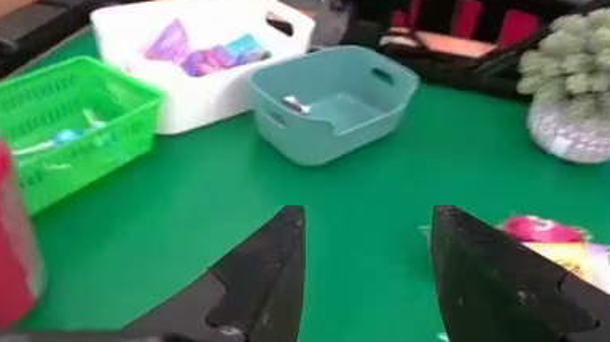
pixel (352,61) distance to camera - 54.5 cm
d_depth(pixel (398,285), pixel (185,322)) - 30.9 cm
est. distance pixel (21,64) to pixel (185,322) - 59.4 cm
